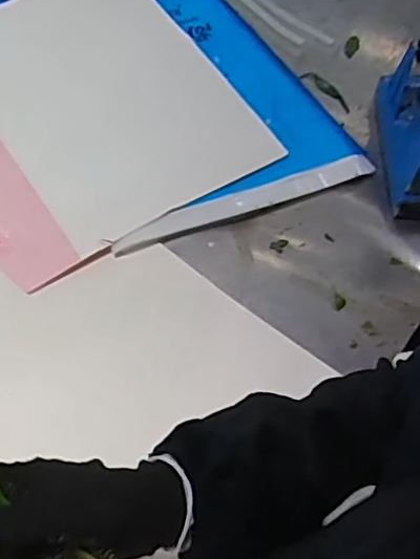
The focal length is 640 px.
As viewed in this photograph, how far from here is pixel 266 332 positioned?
0.749 m

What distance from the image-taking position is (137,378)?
0.737 meters

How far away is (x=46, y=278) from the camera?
0.753 meters

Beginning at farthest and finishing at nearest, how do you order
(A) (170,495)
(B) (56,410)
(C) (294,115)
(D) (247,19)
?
1. (D) (247,19)
2. (C) (294,115)
3. (B) (56,410)
4. (A) (170,495)

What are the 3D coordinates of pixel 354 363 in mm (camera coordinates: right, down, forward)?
(165, 97, 740)

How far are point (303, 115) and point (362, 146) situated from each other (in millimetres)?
90

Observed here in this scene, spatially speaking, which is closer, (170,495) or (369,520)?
(369,520)

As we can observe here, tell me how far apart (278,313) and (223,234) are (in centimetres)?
12.2

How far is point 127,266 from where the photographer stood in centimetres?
76.5

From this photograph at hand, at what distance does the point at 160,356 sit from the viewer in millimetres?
745

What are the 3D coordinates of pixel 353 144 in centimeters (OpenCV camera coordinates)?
(19.0, -17.8, 89.3)

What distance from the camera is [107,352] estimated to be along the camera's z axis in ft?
2.431

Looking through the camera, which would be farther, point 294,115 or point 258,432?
point 294,115

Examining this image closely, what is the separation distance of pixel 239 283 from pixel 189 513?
1.400ft

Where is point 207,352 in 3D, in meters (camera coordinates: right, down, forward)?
(-0.003, 0.086, 0.746)

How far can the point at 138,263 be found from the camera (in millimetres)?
768

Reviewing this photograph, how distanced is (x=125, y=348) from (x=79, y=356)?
2.15 inches

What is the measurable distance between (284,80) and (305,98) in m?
0.042

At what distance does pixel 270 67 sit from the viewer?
947 mm

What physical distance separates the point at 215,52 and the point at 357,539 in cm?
75.7

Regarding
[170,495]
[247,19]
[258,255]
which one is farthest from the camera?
[247,19]

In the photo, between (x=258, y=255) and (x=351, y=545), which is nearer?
(x=351, y=545)

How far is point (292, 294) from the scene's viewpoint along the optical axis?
78.2 centimetres
